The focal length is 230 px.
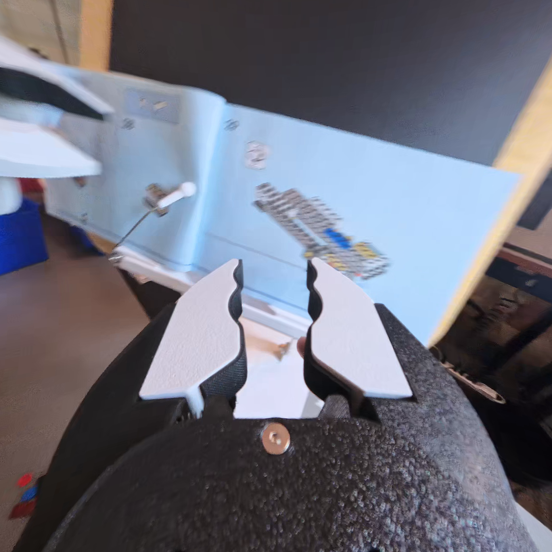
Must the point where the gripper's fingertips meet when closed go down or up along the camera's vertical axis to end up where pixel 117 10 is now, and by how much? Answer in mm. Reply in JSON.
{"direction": "up", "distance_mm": 193}

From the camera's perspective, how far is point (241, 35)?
0.157 meters

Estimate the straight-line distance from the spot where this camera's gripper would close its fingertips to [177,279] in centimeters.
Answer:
9.2

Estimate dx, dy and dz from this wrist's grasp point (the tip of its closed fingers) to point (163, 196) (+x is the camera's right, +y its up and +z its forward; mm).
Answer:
(-90, 55, 41)

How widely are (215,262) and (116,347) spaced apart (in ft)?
0.736

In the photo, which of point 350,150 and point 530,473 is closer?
point 350,150

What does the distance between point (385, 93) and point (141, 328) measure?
1.226 ft

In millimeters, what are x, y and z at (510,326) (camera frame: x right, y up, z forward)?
(1860, -398, 1837)

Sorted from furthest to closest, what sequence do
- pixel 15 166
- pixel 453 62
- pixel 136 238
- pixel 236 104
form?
pixel 136 238 → pixel 236 104 → pixel 453 62 → pixel 15 166

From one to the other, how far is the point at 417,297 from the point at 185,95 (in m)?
0.212

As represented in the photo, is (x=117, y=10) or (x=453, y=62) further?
(x=117, y=10)

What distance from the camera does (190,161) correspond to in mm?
176

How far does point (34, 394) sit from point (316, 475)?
0.340 metres

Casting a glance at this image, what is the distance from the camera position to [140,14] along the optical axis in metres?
0.173

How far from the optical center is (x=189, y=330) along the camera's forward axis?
81 mm

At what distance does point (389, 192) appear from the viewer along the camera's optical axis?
0.145m

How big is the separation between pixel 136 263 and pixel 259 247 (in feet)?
0.353

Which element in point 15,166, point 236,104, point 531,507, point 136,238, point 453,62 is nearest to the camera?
point 15,166

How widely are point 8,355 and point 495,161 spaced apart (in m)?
0.483

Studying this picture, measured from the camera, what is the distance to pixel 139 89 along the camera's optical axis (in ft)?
0.577

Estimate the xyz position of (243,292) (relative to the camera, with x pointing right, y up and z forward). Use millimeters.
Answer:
(-25, -13, 178)

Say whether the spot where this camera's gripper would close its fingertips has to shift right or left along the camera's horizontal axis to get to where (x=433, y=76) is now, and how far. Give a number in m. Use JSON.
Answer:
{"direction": "right", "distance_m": 0.089}

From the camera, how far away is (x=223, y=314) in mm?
88

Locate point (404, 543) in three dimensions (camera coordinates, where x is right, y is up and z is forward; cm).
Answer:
(2.1, -4.3, 3.7)

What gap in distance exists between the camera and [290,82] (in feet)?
0.481

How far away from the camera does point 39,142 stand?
0.102 meters
